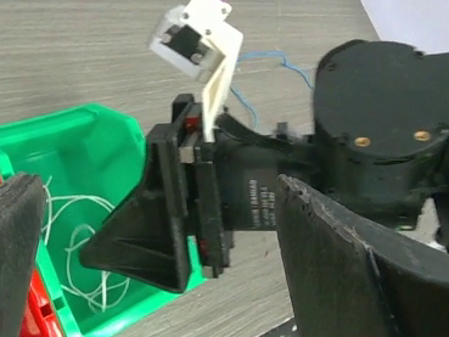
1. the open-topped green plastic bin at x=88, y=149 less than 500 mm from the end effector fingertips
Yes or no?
yes
